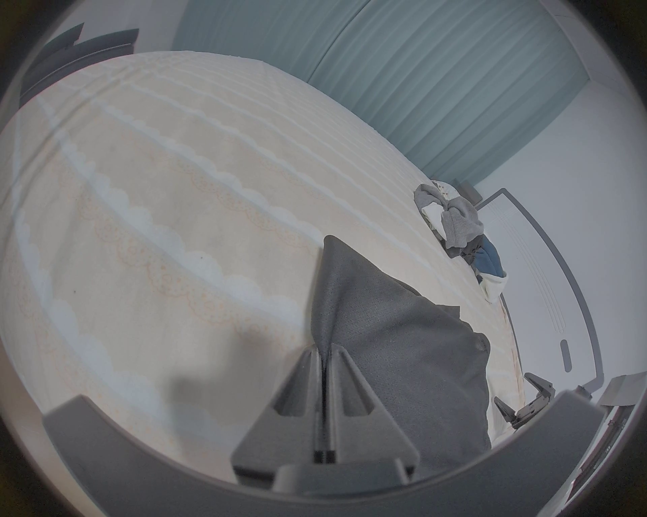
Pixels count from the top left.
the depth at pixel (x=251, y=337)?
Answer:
3.5 in
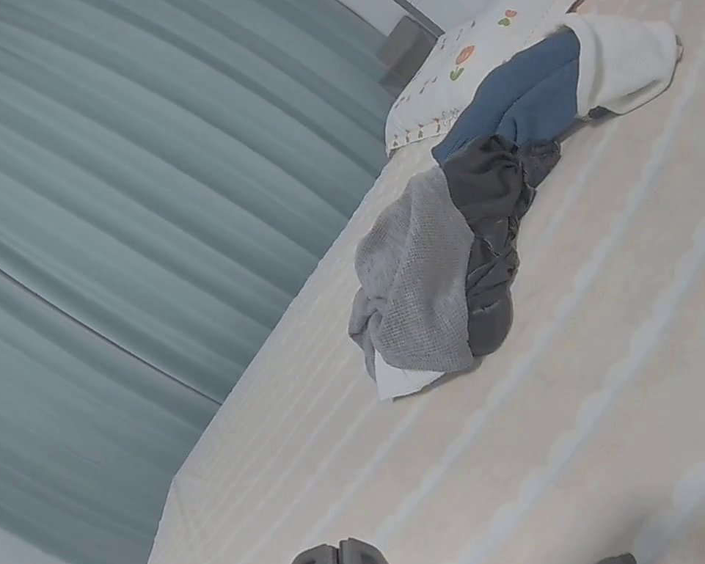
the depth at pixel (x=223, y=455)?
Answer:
34.3 in
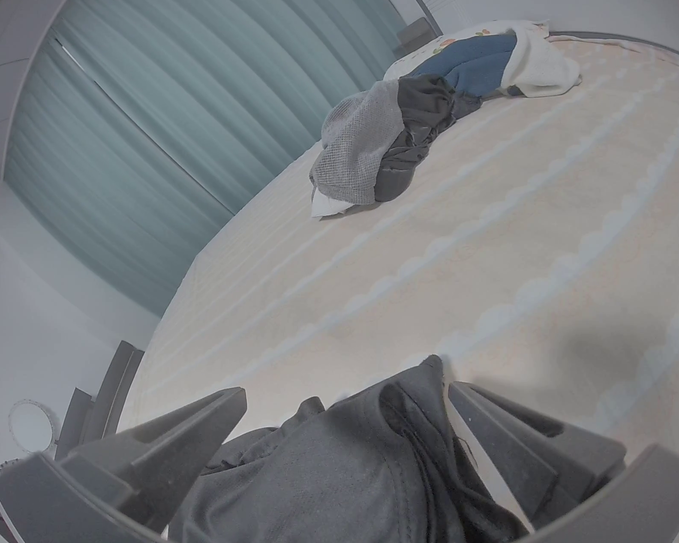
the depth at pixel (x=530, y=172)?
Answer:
6.0 in
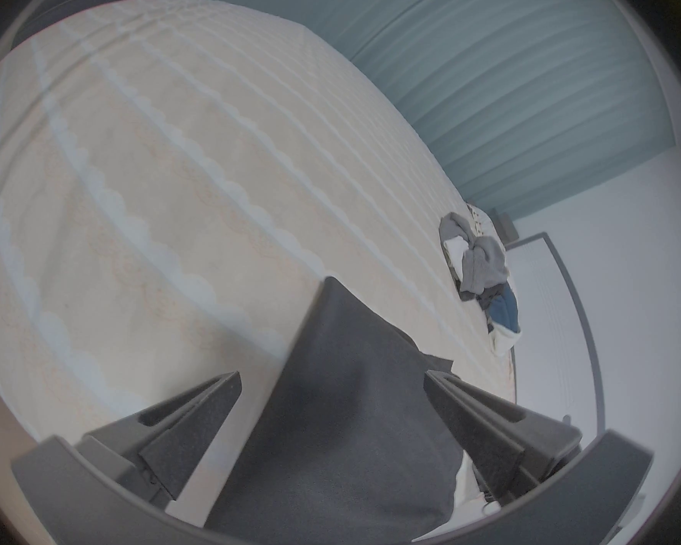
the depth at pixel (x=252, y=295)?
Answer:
5.0 in
